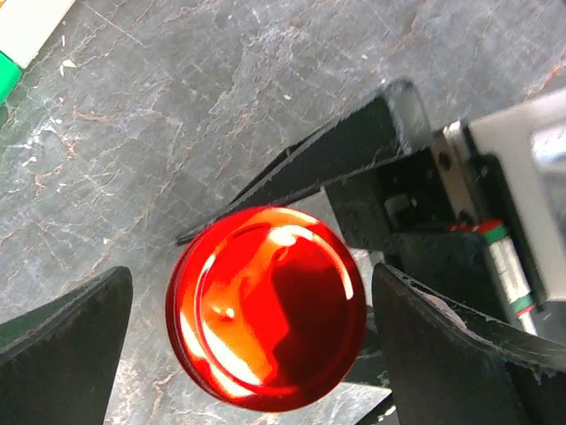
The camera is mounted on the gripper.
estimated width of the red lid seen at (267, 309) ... 63 mm
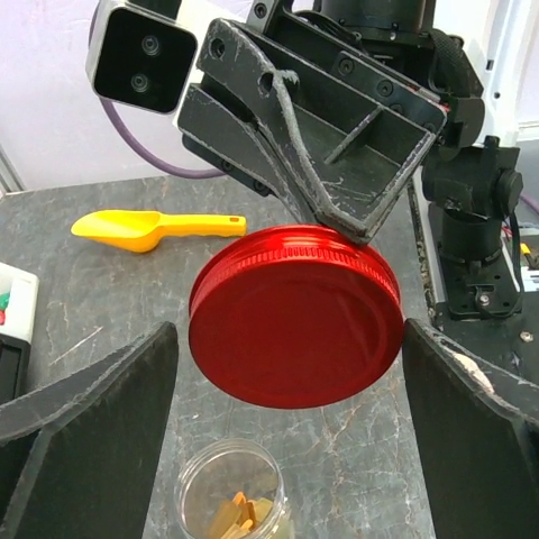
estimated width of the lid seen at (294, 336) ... 59 mm
